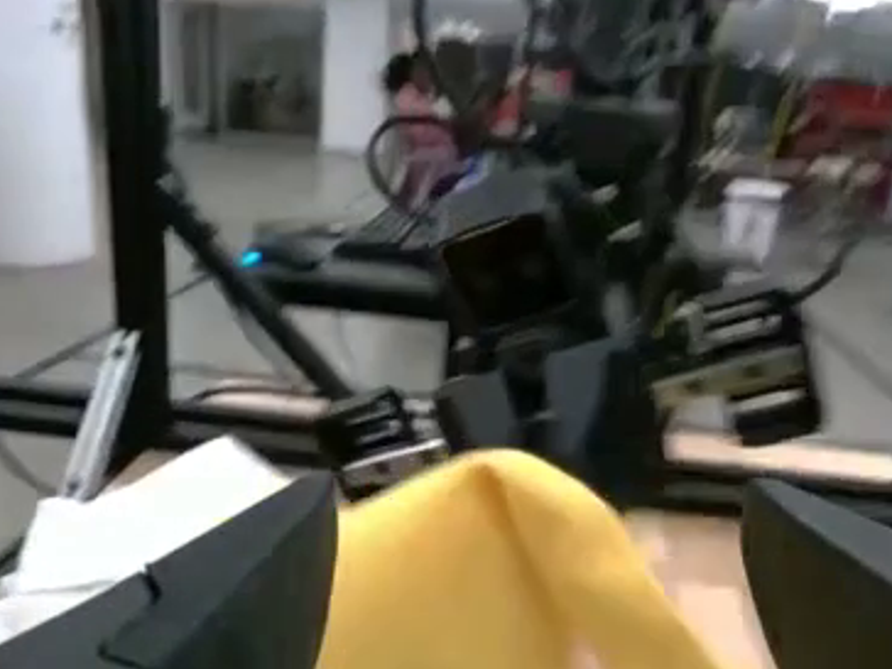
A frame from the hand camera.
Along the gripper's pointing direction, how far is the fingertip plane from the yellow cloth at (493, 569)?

Roughly 0.079 metres.

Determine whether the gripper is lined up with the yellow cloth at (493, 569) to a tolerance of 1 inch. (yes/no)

No

